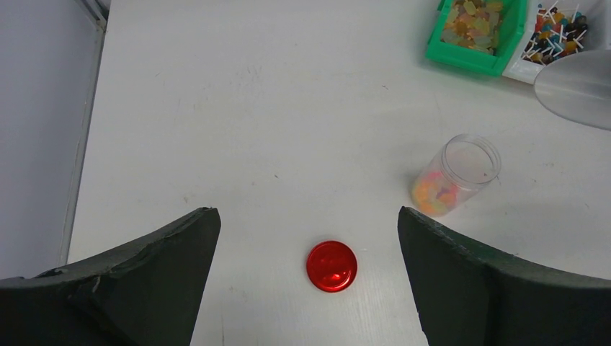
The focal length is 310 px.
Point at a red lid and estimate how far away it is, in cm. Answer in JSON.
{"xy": [331, 259], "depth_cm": 39.9}
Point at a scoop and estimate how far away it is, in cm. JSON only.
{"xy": [573, 79], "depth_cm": 24.3}
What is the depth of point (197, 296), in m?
0.12
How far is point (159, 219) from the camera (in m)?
0.43
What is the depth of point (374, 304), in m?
0.39
